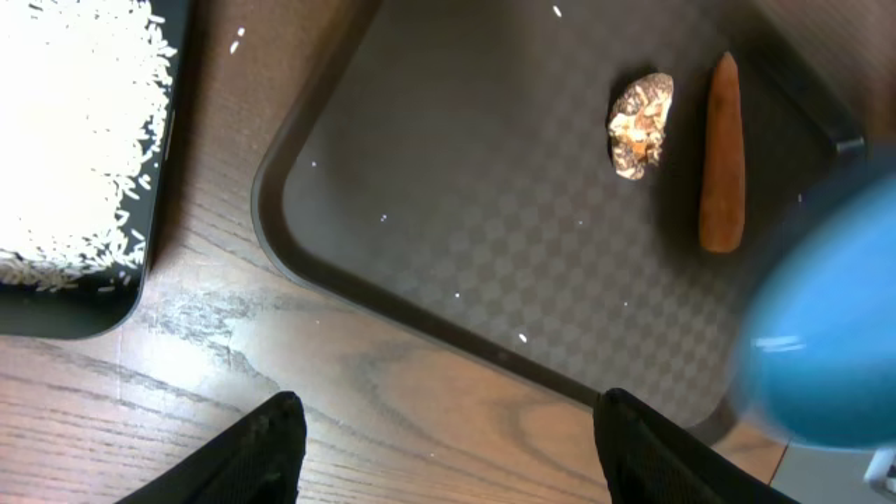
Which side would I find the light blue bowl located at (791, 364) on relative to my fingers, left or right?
right
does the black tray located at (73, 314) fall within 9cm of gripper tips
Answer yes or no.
No
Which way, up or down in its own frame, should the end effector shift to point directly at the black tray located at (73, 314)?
down
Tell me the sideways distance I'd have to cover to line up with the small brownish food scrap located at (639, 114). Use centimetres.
right by 11.6
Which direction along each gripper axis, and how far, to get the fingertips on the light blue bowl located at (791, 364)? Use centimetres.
right by 20.5; down by 10.7; forward by 14.3
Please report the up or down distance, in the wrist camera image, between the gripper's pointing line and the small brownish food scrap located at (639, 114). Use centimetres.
up by 2.6
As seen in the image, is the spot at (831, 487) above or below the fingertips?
Below
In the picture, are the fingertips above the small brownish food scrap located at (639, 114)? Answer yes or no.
No
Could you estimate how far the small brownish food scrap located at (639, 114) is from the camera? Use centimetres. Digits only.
28.0
